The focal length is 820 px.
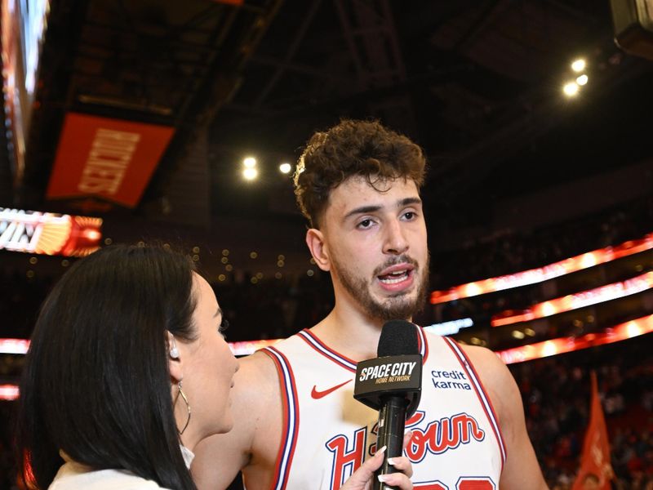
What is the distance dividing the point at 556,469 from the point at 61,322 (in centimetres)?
1309

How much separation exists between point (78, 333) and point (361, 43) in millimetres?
13146

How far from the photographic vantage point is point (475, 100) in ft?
53.1

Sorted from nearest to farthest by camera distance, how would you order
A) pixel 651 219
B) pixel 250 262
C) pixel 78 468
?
pixel 78 468 < pixel 651 219 < pixel 250 262

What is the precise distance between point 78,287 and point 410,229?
1.28 metres

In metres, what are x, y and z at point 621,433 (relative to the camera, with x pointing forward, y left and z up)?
(14.27, -5.10, -3.25)

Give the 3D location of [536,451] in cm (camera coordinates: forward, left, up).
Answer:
(1527, -389, -382)

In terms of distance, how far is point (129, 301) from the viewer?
1.57 m

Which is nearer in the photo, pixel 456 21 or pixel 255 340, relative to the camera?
pixel 456 21

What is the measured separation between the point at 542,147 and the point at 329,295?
6343mm

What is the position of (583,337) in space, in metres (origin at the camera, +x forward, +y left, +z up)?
(20.22, -6.29, -2.27)

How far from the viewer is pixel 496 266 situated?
20406 millimetres

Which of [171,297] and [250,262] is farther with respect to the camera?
[250,262]

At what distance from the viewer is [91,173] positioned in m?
11.1

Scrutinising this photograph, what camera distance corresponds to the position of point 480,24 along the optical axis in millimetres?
14156

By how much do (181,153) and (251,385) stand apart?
8540 millimetres

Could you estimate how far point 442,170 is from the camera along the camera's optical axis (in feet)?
50.8

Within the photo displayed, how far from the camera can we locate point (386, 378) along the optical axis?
6.55 feet

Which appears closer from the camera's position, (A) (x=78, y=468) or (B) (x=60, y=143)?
(A) (x=78, y=468)

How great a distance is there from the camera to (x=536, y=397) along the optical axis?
17.6 metres

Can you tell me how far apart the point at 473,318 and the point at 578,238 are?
3197mm

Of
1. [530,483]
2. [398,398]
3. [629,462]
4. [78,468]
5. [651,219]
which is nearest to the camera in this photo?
[78,468]

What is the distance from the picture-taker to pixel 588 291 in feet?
67.1
